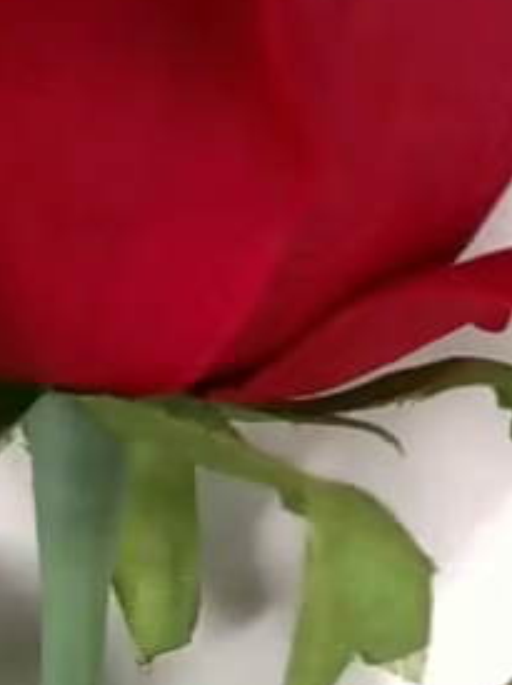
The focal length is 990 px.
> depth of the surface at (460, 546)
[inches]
I'd estimate 4.2in.
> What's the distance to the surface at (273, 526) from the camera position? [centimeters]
Roughly 10.8cm.
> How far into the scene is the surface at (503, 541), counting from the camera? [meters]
Roughly 0.106m.
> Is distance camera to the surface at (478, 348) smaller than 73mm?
No.
